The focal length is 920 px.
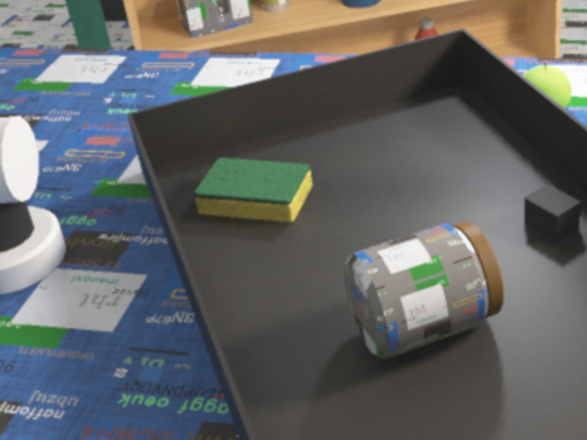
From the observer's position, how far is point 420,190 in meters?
0.935

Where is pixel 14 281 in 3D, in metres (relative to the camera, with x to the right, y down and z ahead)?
(-0.255, 0.055, 0.884)

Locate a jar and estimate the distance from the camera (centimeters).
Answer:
[423, 288], 70.5 centimeters

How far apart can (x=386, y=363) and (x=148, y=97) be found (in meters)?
0.570

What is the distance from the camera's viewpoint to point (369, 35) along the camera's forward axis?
196.8 centimetres

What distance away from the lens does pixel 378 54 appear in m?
1.044

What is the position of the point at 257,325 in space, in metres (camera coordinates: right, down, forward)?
(-0.030, 0.090, 0.806)

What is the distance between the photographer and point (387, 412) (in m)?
0.708

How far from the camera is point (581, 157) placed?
2.882 ft

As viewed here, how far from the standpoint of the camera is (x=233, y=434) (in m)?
0.718

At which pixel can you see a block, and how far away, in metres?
[551, 212], 0.827 metres

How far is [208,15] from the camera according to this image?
5.749ft

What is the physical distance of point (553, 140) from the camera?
92.5 centimetres
